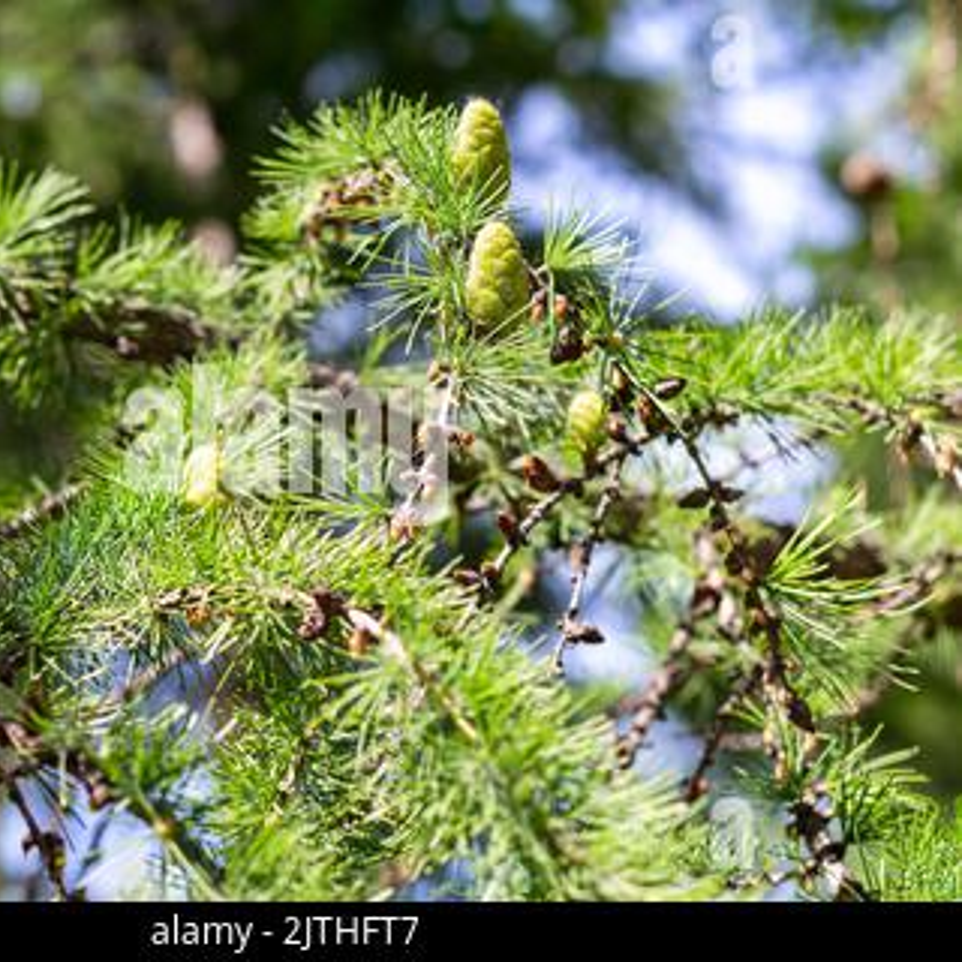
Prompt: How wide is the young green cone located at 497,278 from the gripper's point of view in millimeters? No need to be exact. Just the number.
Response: 17

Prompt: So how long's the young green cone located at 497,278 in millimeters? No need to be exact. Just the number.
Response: 29

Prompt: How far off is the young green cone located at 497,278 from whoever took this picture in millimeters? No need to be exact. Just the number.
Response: 644

